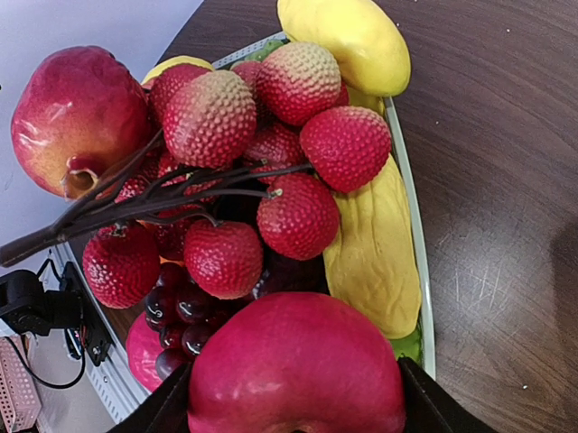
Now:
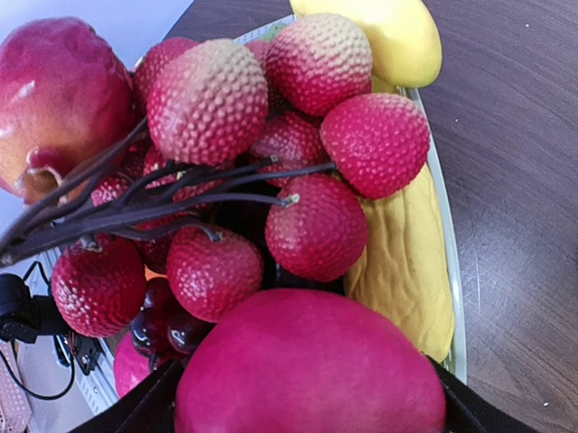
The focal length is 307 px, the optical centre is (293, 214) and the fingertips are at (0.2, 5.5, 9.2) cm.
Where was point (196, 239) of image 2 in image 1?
[203, 227]
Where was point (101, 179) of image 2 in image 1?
[128, 178]
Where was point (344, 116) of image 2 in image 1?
[317, 127]
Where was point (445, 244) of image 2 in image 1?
[412, 231]
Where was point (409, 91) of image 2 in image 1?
[384, 100]
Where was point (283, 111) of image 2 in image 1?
[271, 122]
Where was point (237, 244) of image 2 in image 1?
[237, 228]
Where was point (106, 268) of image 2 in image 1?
[129, 249]
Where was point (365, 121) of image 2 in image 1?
[332, 130]
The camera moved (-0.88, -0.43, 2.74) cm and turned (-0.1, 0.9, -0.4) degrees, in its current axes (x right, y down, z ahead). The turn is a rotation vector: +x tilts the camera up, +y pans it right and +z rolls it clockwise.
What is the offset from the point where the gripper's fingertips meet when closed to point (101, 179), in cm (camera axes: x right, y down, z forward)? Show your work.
In image 1: (128, 178)
Lens distortion: too large to triangulate
Depth ≈ 7.9 cm
Right of the camera ≈ -5.8 cm
Down from the camera ≈ -1.1 cm
From the fingertips = (right, down, depth) - fingertips = (-5.8, -1.1, 7.9) - (0.2, 5.5, 9.2) = (-6.0, -6.6, -1.3) cm
Between the fingers? no
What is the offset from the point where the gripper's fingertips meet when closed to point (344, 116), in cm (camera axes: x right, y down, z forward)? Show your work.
In image 1: (317, 127)
Lens distortion: small
Corrected for the turn = (317, 127) rotated by (0.1, -0.9, 0.4) degrees = (313, 127)
Parallax in x = 313 - 344 = -31 px
Pixels from centre = 313 - 293 = 20 px
Depth = (focal length × move right - pixels from centre × move ahead) / parallax = (307 × (-0.88) - 20 × 2.74) / (-31) = (-270.16 - 54.8) / (-31) = -324.96 / (-31) = 10.5 cm
Right of the camera ≈ 1.8 cm
Down from the camera ≈ -3.5 cm
From the fingertips = (right, down, depth) - fingertips = (1.8, -3.5, 10.5) - (0.2, 5.5, 9.2) = (1.6, -9.0, 1.3) cm
Between the fingers? no
